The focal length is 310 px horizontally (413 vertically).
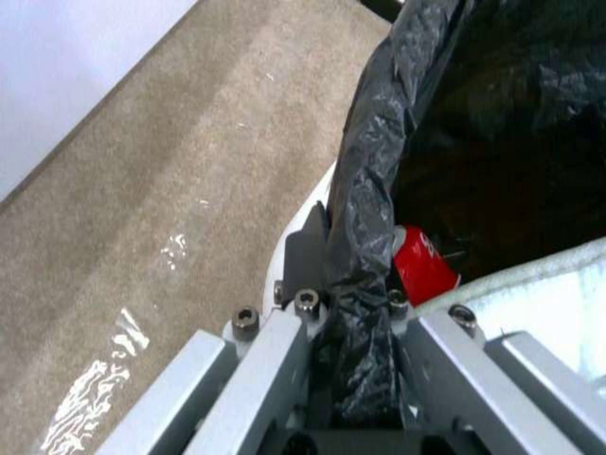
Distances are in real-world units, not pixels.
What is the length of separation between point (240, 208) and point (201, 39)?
329mm

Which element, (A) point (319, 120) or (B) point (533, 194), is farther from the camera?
(A) point (319, 120)

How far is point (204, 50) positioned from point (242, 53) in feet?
0.262

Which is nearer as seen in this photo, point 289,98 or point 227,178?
point 227,178

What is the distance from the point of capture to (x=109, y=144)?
0.506 m

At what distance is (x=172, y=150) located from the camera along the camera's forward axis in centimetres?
53.2

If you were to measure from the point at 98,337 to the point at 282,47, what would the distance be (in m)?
0.573

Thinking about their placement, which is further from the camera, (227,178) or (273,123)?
(273,123)

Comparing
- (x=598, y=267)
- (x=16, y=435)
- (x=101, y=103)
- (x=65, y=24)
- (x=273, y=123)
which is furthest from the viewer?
(x=273, y=123)

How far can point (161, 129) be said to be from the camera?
0.543 metres

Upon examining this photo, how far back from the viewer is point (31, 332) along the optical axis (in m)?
0.380

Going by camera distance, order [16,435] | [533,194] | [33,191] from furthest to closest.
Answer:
[33,191]
[16,435]
[533,194]

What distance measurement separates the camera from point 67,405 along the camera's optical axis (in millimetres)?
362

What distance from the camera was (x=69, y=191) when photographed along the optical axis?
458mm

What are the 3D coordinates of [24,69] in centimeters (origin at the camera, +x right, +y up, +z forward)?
(-33.8, 14.3, 37.6)

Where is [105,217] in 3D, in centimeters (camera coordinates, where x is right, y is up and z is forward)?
(-29.3, 1.0, 45.8)

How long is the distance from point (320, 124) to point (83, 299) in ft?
1.556

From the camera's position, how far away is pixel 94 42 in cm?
45.8

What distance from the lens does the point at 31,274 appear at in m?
0.403

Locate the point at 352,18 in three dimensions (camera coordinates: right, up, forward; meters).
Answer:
(0.140, 0.427, 0.843)

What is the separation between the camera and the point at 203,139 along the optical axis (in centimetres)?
55.8

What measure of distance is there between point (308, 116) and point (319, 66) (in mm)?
135

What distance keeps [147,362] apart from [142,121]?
1.035 ft
